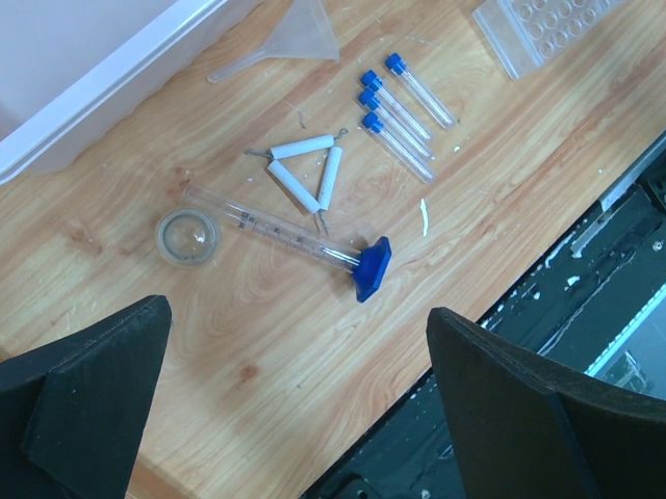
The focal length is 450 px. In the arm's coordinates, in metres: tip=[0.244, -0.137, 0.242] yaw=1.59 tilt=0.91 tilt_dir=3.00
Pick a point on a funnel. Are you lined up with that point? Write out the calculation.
Funnel: at (301, 38)
Spot straight below the gripper: (242, 280)
Error right in the image ≈ 0.043 m
Error up in the image ≈ 0.201 m
Image right, in the arm's axes = (cos(yaw), sin(yaw)) = (cos(1.59), sin(1.59)) = (-0.019, 1.000)
Image up, in the arm's axes = (-sin(yaw), cos(yaw)) = (-1.000, -0.019)
Move = error right × image right + error up × image up = 0.043 × (-0.019, 1.000) + 0.201 × (-1.000, -0.019) = (-0.202, 0.039) m
Goal = tip + move = (0.244, -0.137) + (-0.202, 0.039) = (0.042, -0.098) m
Length of the move = √((-0.202)² + 0.039²) = 0.206 m
Lined up (within 0.02 m)? 0.206 ≥ 0.02, so no
